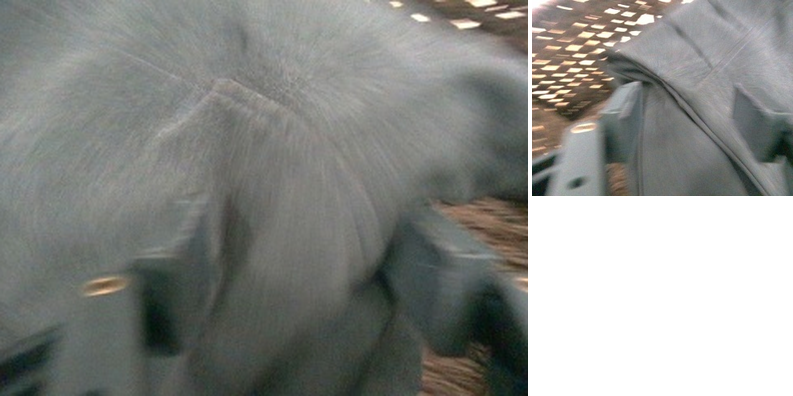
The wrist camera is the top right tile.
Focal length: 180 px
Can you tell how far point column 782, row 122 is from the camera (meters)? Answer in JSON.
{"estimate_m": 0.070}

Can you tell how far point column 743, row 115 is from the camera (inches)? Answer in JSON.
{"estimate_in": 3.6}

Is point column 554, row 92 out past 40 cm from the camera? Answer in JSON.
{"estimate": false}

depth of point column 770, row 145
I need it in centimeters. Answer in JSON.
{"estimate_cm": 7.4}

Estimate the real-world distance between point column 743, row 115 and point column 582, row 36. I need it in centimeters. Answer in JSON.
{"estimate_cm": 14.0}

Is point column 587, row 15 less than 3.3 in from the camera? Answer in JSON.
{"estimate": false}

